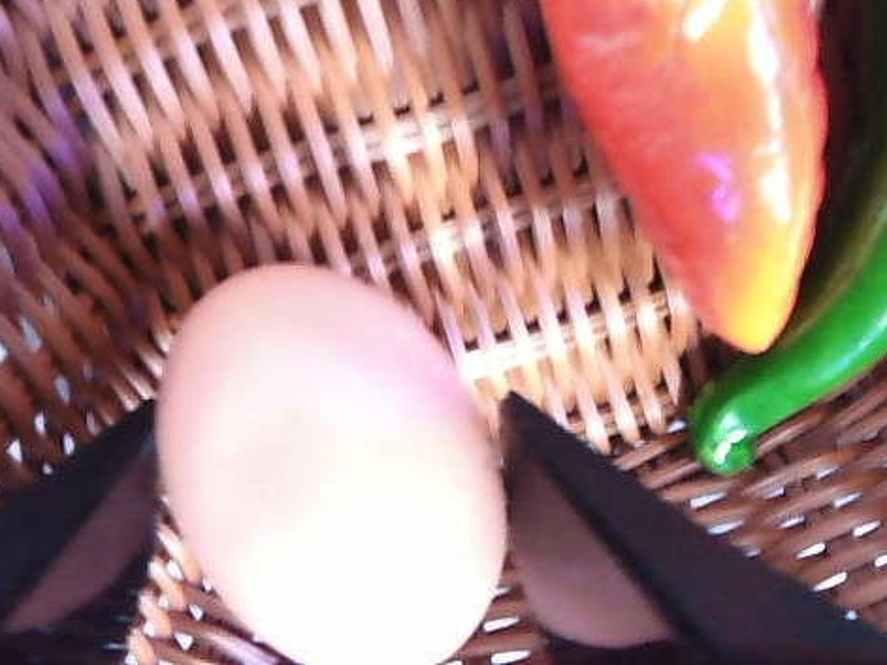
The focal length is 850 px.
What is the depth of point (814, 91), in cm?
10.1
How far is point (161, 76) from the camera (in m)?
0.120
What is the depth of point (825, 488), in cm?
14.0
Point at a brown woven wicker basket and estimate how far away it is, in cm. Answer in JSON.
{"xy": [91, 38], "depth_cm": 11.8}
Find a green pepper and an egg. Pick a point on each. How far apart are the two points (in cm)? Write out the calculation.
Green pepper: at (861, 296), depth: about 12.0 cm
Egg: at (330, 462), depth: about 10.1 cm
Offset across the image: about 7.6 cm
Depth offset = 12.0 - 10.1 = 1.9 cm
Total distance = sqrt(offset across the image^2 + depth offset^2) = sqrt(7.6^2 + 1.9^2) = 7.8 cm
